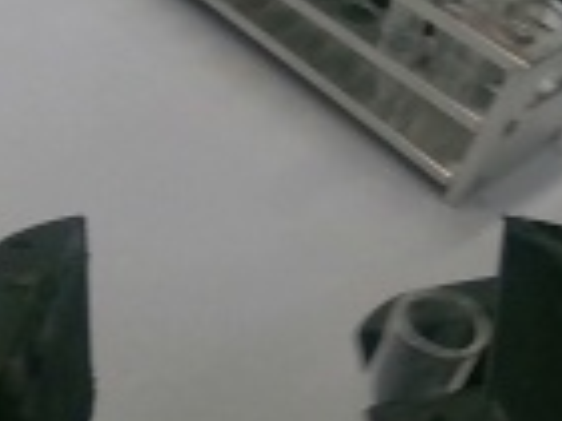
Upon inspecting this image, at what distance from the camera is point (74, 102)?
0.375 m

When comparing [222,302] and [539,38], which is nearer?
[222,302]

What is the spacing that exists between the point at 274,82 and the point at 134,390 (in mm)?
196

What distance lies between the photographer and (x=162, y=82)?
0.402m

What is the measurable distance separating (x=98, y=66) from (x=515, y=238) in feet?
1.062

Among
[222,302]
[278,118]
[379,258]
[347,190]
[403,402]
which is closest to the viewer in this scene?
[403,402]

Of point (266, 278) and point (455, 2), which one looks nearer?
point (266, 278)

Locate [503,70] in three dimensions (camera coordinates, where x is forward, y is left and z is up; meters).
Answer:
(0.349, -0.085, 0.053)

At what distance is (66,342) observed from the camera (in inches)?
3.49

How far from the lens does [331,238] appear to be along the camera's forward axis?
0.351 meters

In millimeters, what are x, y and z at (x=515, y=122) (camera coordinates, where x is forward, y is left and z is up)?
(371, -95, 36)

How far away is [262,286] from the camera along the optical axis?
32.2cm

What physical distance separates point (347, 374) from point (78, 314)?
0.216m

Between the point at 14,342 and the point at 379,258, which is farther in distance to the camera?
the point at 379,258

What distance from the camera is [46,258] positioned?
3.59 inches

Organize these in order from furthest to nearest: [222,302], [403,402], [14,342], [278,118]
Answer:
[278,118] → [222,302] → [403,402] → [14,342]

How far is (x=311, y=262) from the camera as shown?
13.29 inches

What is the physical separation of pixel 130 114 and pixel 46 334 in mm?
306

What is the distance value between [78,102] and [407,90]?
14.2cm

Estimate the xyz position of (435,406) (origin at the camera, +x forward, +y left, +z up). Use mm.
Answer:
(145, -25, -33)

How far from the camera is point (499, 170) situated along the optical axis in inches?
15.50

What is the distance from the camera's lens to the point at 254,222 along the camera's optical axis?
347 mm

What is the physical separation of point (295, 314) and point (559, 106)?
16.8 centimetres
